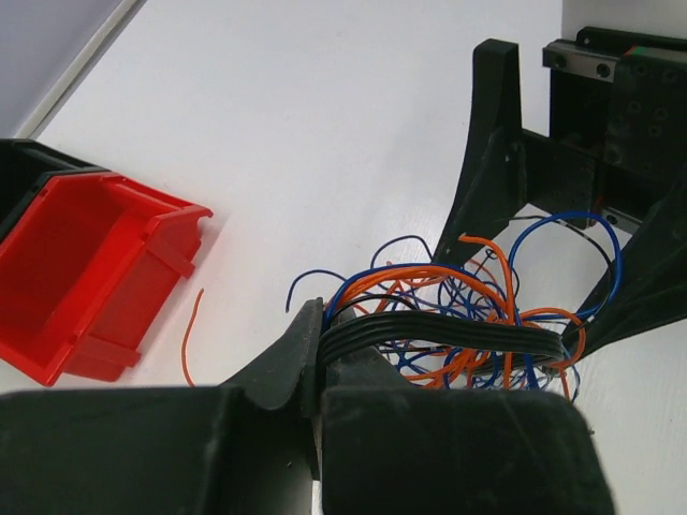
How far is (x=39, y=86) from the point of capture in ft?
1.682

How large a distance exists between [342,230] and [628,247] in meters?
0.255

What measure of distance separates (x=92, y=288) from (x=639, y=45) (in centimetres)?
44.0

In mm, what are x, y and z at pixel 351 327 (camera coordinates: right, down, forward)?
(1, 16, 106)

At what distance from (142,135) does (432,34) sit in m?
0.344

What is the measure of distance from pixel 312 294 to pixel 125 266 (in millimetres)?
150

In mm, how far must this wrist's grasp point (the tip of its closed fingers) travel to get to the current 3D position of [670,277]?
133

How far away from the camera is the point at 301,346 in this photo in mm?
100

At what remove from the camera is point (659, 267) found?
156 mm

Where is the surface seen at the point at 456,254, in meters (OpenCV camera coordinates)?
(0.061, -0.005, 0.231)

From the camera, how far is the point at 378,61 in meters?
0.463

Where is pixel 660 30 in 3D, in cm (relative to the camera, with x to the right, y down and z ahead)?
(11.5, -8.6, 15.3)

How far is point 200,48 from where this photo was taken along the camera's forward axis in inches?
19.99

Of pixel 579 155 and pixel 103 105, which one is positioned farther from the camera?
pixel 103 105

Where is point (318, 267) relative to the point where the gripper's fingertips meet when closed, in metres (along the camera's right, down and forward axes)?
(-0.020, -0.012, 0.229)

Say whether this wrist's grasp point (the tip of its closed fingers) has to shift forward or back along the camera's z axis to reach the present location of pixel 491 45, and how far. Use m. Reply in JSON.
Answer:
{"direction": "forward", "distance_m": 0.040}

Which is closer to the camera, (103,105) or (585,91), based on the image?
(585,91)

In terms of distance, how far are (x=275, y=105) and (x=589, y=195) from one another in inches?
13.66

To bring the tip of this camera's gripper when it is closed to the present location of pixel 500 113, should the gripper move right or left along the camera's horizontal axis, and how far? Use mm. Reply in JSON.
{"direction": "right", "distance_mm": 79}

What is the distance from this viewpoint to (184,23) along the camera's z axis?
20.84 inches

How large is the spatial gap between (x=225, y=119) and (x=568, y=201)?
14.41 inches

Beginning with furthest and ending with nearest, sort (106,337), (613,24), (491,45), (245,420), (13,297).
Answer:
(13,297) → (106,337) → (491,45) → (613,24) → (245,420)

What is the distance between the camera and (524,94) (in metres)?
0.420

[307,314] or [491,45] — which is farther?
[491,45]

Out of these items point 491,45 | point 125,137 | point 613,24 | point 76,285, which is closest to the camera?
point 613,24

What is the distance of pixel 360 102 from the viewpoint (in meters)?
0.444

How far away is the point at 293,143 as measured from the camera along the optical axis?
435 mm
